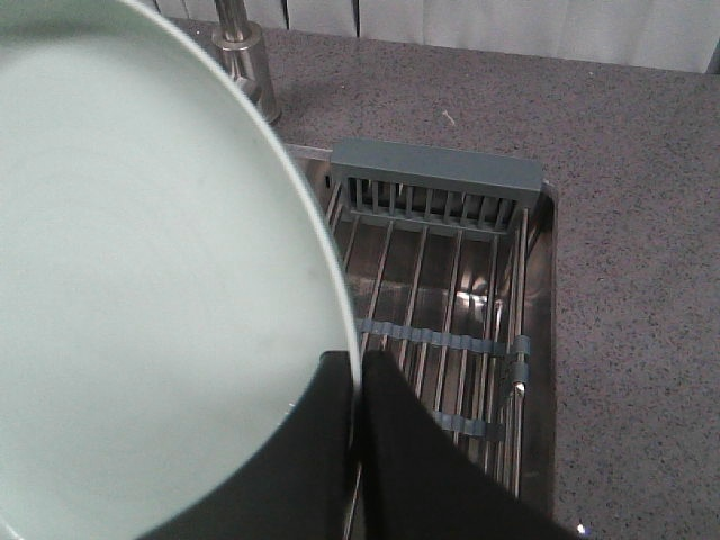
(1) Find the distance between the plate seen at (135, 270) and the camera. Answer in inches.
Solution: roughly 6.0 inches
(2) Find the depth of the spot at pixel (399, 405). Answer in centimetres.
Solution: roughly 9.3 centimetres
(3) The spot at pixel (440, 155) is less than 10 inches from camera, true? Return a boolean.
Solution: false
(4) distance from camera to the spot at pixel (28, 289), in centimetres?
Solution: roughly 16.3 centimetres
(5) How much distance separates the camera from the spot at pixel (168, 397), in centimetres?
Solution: roughly 15.7 centimetres
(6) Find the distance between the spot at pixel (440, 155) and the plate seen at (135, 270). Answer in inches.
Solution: roughly 15.0 inches
